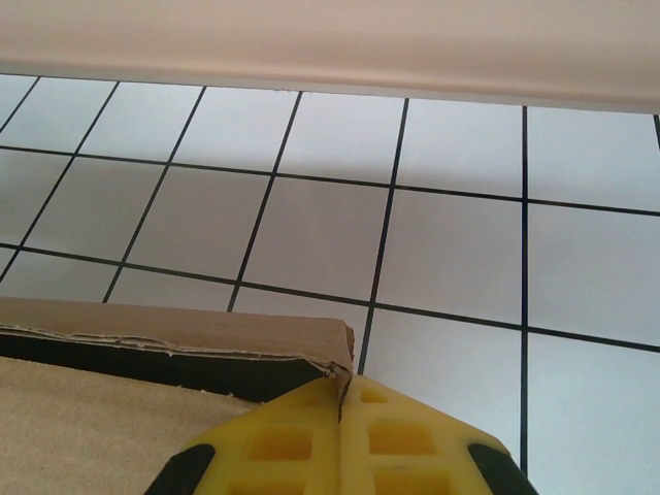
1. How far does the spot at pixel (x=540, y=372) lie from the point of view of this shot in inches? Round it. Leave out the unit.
10
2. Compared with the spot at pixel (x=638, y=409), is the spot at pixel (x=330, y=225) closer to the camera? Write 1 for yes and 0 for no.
0
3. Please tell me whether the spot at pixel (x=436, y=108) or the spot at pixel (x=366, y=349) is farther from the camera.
spot at pixel (x=436, y=108)
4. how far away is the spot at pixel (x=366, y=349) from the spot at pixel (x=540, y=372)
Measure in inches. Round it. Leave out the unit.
4
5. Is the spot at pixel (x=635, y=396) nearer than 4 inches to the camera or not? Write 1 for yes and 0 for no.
0
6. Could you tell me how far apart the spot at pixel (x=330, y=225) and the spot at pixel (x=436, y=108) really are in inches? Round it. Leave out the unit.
6
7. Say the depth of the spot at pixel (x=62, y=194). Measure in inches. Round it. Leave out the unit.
14
